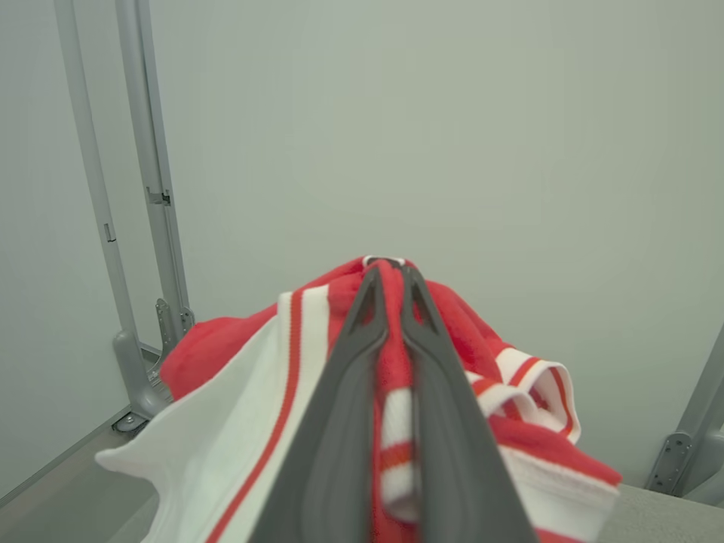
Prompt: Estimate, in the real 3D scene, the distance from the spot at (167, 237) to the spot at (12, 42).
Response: 40.1 centimetres

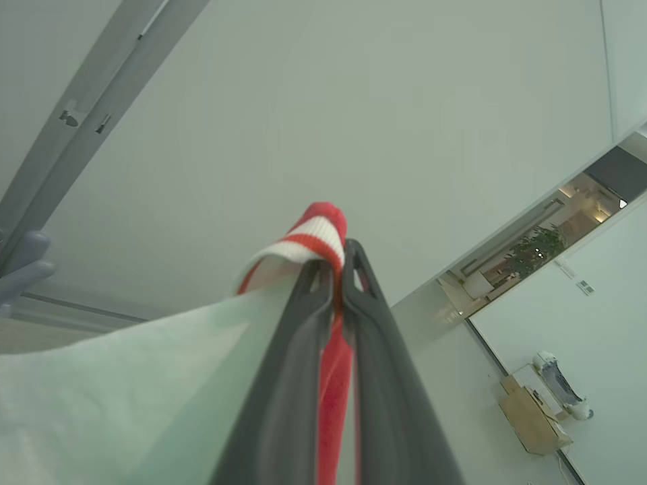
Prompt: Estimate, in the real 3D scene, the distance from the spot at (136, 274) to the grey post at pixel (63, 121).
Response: 33.7 centimetres

